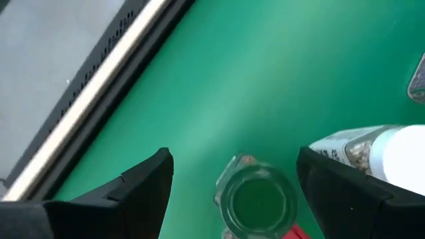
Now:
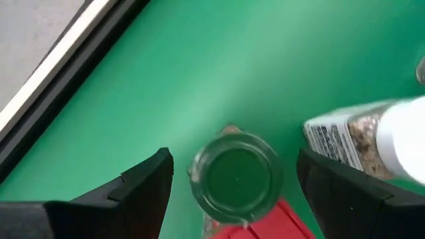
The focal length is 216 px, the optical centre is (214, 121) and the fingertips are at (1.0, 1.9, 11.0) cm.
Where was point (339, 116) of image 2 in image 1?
[338, 141]
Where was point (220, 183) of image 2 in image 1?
[244, 208]
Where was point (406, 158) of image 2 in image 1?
[395, 180]
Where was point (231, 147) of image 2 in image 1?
[251, 177]
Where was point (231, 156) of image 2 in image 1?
[251, 185]
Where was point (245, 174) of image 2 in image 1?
[264, 199]
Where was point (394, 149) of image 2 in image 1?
[384, 172]
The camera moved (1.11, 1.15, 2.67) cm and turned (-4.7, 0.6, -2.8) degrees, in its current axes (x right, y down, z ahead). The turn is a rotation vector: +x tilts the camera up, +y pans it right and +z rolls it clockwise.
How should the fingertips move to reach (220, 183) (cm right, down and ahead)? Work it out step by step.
Match in image 1: (244, 208)
Lens distortion: small
Without the rotation = (244, 208) rotated by (4.7, -0.6, 2.8) degrees = (237, 189)
Disparity in x = 237 − 220 = 17 px
Pixels from centre = 237 − 214 = 23 px
Depth = (focal length × move right − pixels from centre × move ahead) ÷ disparity = (216 × 1.11 − 23 × 2.67) ÷ 17 = (239.76 − 61.41) ÷ 17 = 178.35 ÷ 17 = 10.5 cm
Right of the camera = (x − centre x) × depth ÷ focal length = (220 − 214) × 10.5 ÷ 216 = 0.3 cm
Down from the camera = (y − centre y) × depth ÷ focal length = (183 − 121) × 10.5 ÷ 216 = 3.0 cm
Offset = (right, down, depth) − fingertips = (0.3, 3.0, 10.5) − (1.0, 1.9, 11.0) = (-0.7, 1.1, -0.5) cm
Is that point where the fingertips would close? yes
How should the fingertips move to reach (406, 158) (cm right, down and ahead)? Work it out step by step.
Match in image 1: (395, 180)
Lens distortion: small
Without the rotation = (395, 180) rotated by (4.7, -0.6, 2.8) degrees = (385, 169)
Disparity in x = 385 − 406 = -21 px
Pixels from centre = 385 − 214 = 171 px
Depth = (focal length × move right − pixels from centre × move ahead) ÷ disparity = (216 × 1.11 − 171 × 2.67) ÷ (-21) = (239.76 − 456.57) ÷ (-21) = -216.81 ÷ (-21) = 10.3 cm
Right of the camera = (x − centre x) × depth ÷ focal length = (406 − 214) × 10.3 ÷ 216 = 9.2 cm
Down from the camera = (y − centre y) × depth ÷ focal length = (158 − 121) × 10.3 ÷ 216 = 1.8 cm
Offset = (right, down, depth) − fingertips = (9.2, 1.8, 10.3) − (1.0, 1.9, 11.0) = (8.2, -0.1, -0.7) cm
Is that point where the fingertips would close? no
